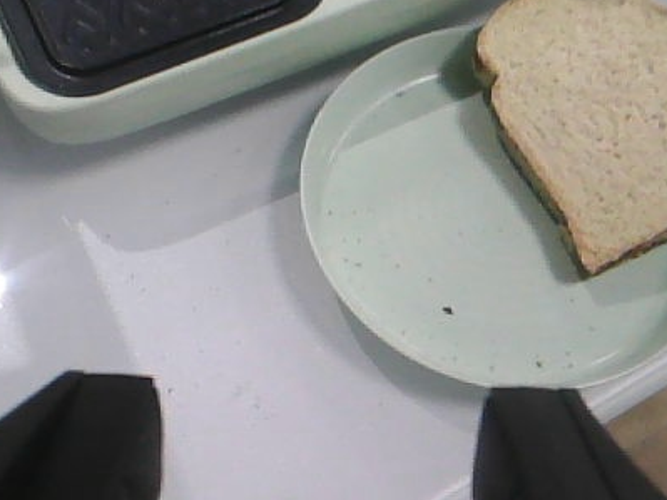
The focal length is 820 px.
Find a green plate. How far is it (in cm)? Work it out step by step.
Pixel: (433, 239)
Edges: (325, 103), (647, 357)
Size in the image = √((647 − 325)² + (357 − 103)²) = 410 px
Real size ≈ 18.0 cm
Depth = focal length × real size / size in the image = 820 × 18.0 / 410 = 36.0 cm
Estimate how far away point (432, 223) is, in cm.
37.7
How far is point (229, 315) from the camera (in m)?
0.355
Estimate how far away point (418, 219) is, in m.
0.378
